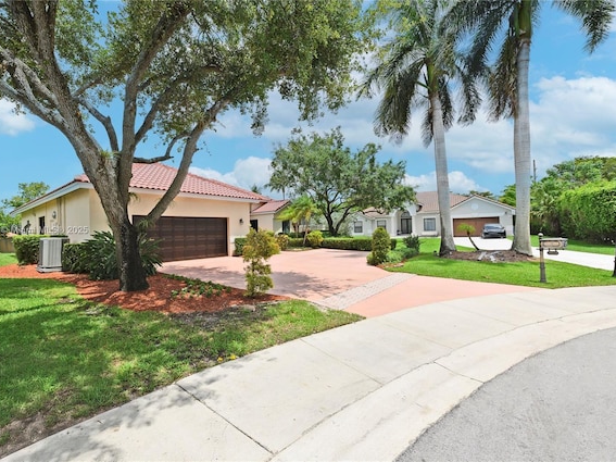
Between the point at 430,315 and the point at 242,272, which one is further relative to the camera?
the point at 242,272

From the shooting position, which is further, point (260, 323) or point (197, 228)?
point (197, 228)

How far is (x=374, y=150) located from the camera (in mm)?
24515

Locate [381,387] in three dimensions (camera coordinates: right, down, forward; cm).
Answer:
(79, 168, 346)

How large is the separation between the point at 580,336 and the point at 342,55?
746 centimetres

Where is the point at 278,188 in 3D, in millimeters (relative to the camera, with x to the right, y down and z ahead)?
(-2479, -3524, 26599)

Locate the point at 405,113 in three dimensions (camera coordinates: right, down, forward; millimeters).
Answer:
(5005, -6035, 16682)

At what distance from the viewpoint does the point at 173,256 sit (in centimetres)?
1498

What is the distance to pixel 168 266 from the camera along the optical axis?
13168mm

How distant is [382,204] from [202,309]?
67.0 feet

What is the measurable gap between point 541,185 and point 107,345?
35340 mm

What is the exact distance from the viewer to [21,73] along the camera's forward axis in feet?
19.8

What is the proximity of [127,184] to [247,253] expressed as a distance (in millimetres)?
3389

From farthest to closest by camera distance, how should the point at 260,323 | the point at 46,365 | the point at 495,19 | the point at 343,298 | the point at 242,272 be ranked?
the point at 495,19 > the point at 242,272 > the point at 343,298 > the point at 260,323 > the point at 46,365

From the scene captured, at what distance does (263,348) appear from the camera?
14.3ft

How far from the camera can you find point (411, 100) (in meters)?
16.5

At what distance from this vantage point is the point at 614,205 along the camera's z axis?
17176mm

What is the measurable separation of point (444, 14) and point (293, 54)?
11139 millimetres

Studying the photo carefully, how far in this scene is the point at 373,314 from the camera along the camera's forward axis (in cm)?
618

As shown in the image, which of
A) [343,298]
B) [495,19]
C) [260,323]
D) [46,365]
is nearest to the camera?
[46,365]

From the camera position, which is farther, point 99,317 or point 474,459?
point 99,317

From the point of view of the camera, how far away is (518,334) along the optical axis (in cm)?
521

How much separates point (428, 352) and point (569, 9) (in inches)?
611
